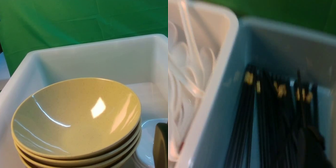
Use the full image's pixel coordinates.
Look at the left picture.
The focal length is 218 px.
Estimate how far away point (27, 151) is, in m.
0.287
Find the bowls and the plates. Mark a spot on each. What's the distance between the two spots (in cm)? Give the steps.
Bowls: pixel (75, 114), depth: about 42.4 cm
Plates: pixel (147, 136), depth: about 40.6 cm
Gap across the image: about 14.1 cm
Depth gap = 42.4 - 40.6 = 1.8 cm
Straight-line distance = sqrt(gap across the image^2 + depth gap^2) = sqrt(14.1^2 + 1.8^2) = 14.2 cm
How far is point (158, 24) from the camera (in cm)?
65.9
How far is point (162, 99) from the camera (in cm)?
59.7
